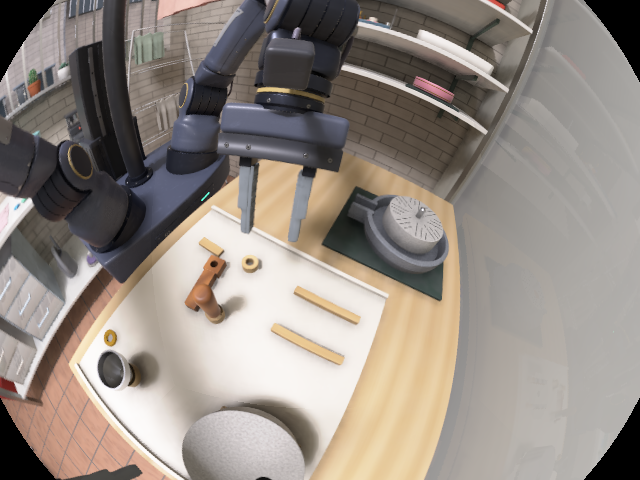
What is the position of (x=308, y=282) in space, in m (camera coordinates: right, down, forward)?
(-0.019, 0.069, 0.345)

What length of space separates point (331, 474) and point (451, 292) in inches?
16.18

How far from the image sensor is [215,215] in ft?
1.29

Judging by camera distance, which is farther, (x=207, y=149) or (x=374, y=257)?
(x=207, y=149)

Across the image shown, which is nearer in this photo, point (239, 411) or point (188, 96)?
point (239, 411)

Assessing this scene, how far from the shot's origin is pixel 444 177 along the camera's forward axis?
1.00 metres

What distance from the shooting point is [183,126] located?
15.74 inches

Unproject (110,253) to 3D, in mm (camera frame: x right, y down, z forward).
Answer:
(-413, 27, 279)

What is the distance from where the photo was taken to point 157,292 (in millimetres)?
269

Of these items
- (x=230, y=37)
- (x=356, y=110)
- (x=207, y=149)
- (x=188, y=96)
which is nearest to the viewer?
(x=230, y=37)

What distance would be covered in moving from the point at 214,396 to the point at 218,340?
3.19 inches

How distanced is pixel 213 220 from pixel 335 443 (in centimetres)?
43.0

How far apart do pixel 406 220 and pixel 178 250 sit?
0.43 meters

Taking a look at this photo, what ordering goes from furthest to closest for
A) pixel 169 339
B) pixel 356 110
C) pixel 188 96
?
pixel 356 110 → pixel 188 96 → pixel 169 339

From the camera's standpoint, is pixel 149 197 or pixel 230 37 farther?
pixel 149 197

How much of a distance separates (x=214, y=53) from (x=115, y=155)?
376 mm

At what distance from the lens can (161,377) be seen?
19.4cm

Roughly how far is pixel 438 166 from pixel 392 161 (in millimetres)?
273

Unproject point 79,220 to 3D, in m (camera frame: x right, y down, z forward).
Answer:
(-0.426, -0.035, 0.205)

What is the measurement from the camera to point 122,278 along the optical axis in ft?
1.03

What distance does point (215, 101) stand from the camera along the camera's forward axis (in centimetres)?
41.5

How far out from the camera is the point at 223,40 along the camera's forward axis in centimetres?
27.5

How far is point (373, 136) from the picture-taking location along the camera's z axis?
1090 millimetres
